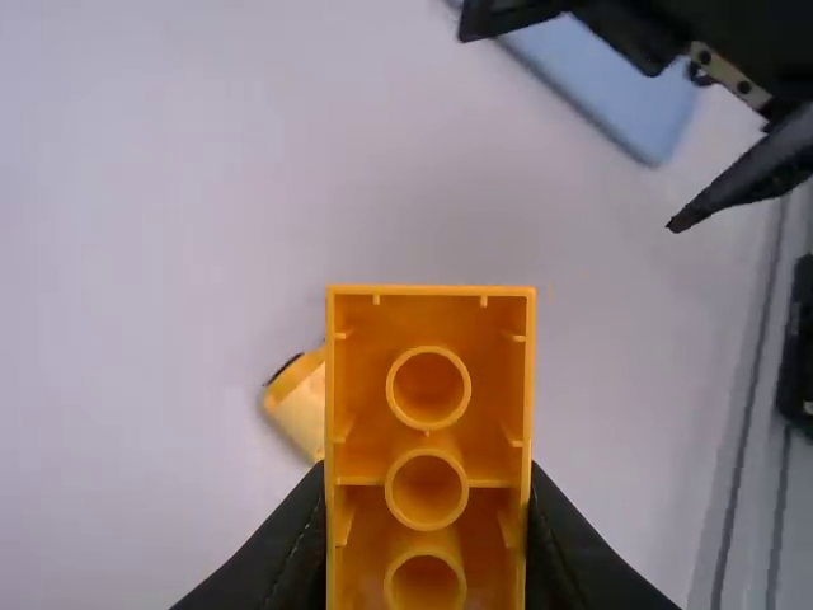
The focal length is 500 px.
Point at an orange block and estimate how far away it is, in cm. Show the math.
Location: (430, 406)
Edge pixels: (325, 447), (530, 449)
Size in pixels = sqrt((530 - 325)^2 + (449 - 447)^2) = 205 px
Real size: about 3.0 cm
Distance = focal length * real size / size in pixels = 500 * 3.0 / 205 = 7.3 cm
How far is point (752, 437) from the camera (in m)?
0.39
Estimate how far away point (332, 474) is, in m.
0.07
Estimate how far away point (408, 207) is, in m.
0.38
